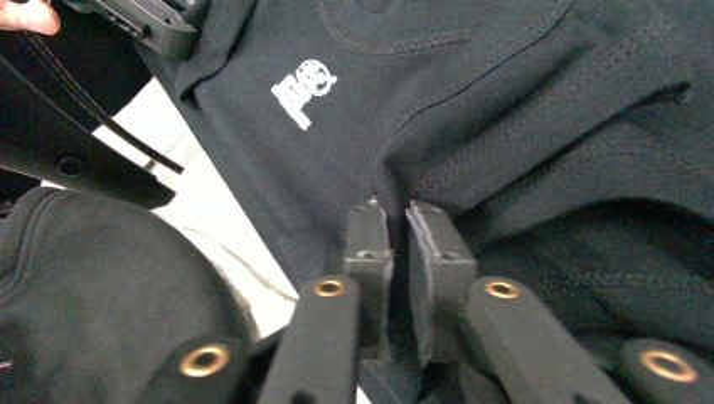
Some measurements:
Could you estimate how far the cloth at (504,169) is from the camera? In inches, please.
3.2
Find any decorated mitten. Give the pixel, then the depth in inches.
not visible
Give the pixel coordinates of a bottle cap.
not in this picture
